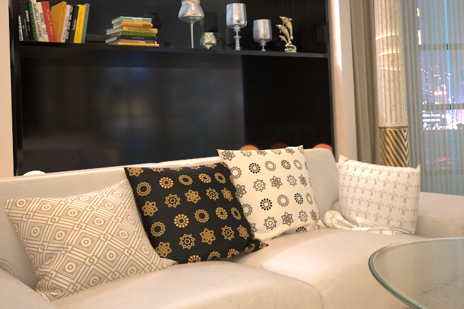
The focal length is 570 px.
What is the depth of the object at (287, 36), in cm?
454.4
